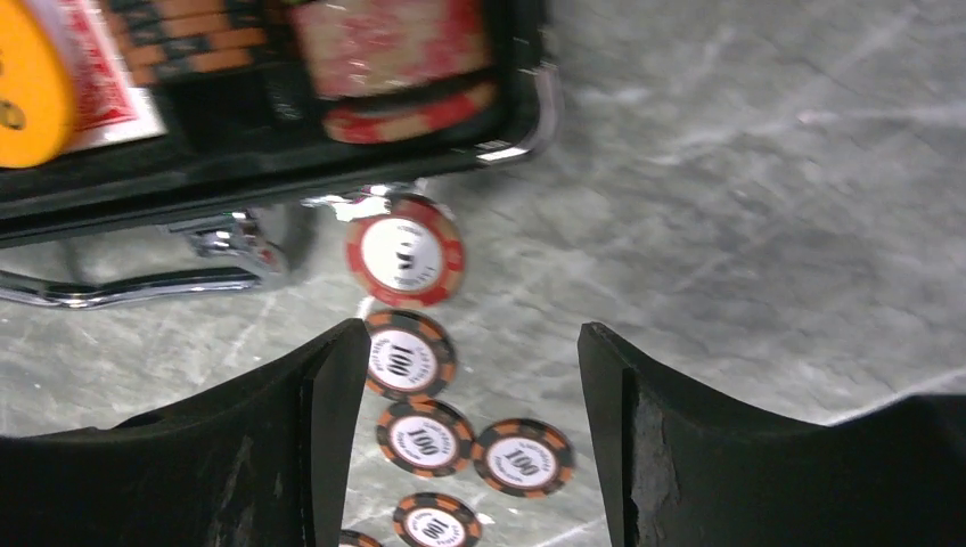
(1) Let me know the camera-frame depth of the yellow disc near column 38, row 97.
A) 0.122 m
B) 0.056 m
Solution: A) 0.122 m
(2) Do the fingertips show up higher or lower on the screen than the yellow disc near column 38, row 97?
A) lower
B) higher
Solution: A) lower
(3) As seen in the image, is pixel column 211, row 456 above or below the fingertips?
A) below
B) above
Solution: A) below
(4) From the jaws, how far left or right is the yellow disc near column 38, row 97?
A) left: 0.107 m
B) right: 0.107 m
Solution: A) left: 0.107 m
